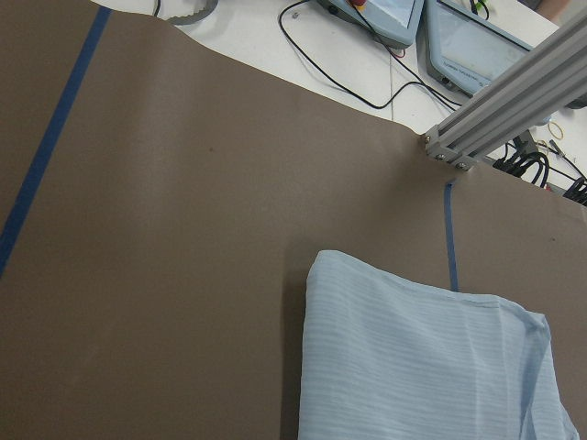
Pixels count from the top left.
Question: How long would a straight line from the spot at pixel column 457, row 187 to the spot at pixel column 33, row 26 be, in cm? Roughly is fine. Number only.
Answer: 46

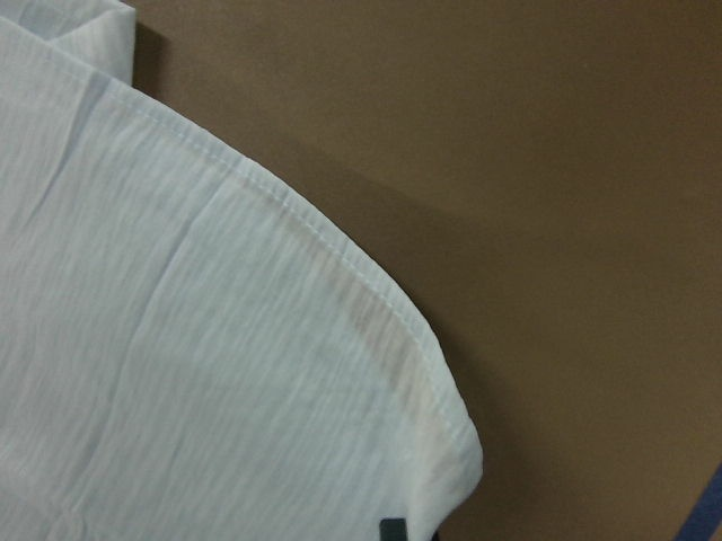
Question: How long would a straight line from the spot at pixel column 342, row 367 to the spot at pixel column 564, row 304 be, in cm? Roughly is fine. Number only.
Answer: 8

